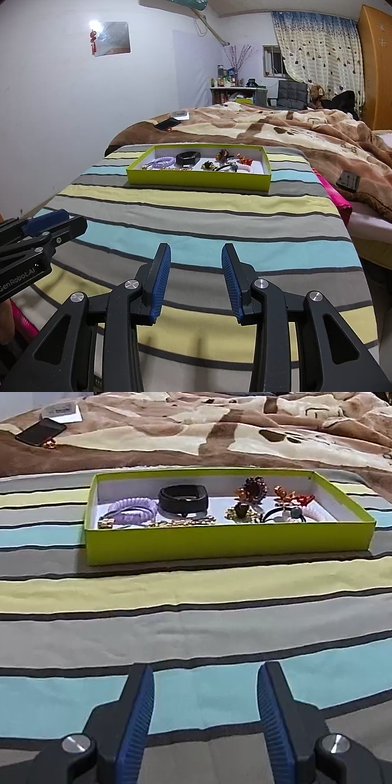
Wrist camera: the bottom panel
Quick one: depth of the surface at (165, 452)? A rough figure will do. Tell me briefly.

Roughly 797 millimeters from the viewpoint.

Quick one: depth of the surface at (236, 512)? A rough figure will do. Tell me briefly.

Roughly 382 millimeters from the viewpoint.

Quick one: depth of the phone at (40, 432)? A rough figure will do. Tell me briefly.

Roughly 864 millimeters from the viewpoint.

